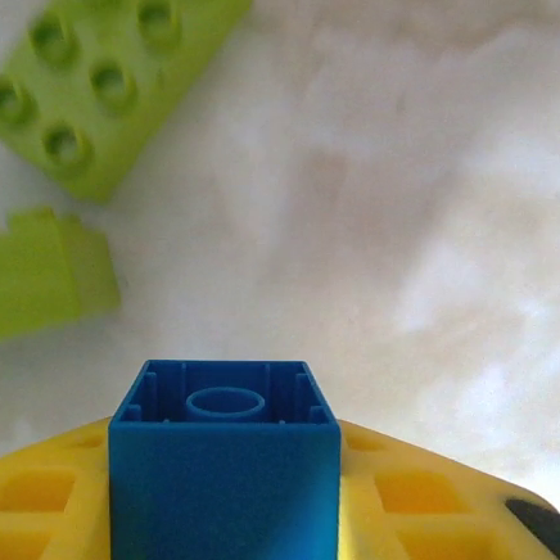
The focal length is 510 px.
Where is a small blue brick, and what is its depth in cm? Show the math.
Position in the image: (224, 455)
Opposite edges: (109, 462), (339, 462)
Apparent size = 339 − 109 = 230 px
True size ≈ 3.1 cm
Distance = focal length × true size / apparent size = 510 × 3.1 / 230 = 6.9 cm
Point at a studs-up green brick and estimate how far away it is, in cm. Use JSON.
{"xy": [120, 63], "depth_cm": 10.2}
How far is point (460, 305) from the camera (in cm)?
12.0
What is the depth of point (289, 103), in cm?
12.3
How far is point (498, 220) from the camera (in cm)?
11.9
